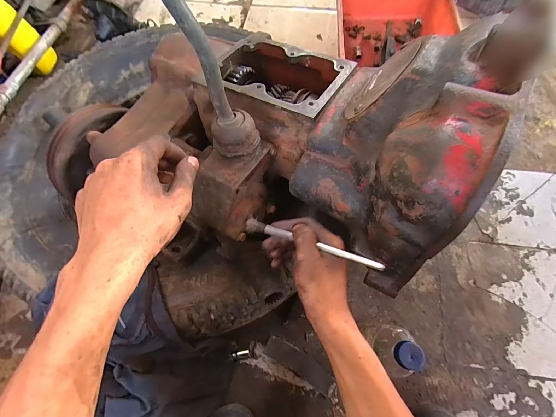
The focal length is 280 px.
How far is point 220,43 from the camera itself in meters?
0.49

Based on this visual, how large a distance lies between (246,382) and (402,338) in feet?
1.03

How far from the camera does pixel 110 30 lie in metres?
0.87

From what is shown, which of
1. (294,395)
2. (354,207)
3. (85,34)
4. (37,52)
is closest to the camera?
(354,207)

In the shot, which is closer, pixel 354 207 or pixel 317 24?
pixel 354 207

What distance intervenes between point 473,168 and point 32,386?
1.008 ft

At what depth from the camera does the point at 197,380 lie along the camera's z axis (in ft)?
1.64

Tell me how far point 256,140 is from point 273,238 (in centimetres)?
13.0

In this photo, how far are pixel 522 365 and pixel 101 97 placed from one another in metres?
1.02

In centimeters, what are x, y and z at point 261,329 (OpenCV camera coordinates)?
(-3.5, 24.9, 57.6)

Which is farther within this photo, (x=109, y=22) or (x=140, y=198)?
(x=109, y=22)

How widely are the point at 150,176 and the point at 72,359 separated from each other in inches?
5.26

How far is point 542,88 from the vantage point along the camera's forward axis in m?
0.78

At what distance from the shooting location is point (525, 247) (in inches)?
23.92

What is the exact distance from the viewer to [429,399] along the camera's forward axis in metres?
0.51

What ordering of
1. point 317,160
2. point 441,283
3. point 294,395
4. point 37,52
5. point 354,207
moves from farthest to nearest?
1. point 37,52
2. point 441,283
3. point 294,395
4. point 317,160
5. point 354,207

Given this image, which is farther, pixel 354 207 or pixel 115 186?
pixel 354 207

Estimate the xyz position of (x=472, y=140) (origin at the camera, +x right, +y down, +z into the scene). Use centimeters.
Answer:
(13.5, -4.7, 19.4)

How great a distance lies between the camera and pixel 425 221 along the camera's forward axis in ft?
0.73

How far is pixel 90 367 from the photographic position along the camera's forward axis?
18.4 centimetres

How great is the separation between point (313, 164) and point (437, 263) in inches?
16.44

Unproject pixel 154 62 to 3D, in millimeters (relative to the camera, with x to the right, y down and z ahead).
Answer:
(-212, -250, 481)

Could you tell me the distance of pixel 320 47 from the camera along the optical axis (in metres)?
0.89
